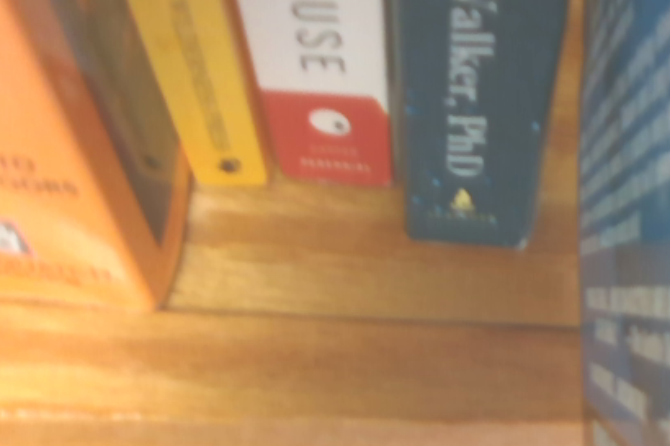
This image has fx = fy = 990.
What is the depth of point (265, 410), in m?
0.168
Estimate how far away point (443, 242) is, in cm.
18.6
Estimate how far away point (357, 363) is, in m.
0.174
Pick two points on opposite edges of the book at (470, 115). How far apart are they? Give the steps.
Actual span ≈ 2.3 cm
Edge pixels: (399, 115), (548, 115)
Span in pixels = 548 - 399 = 149 px
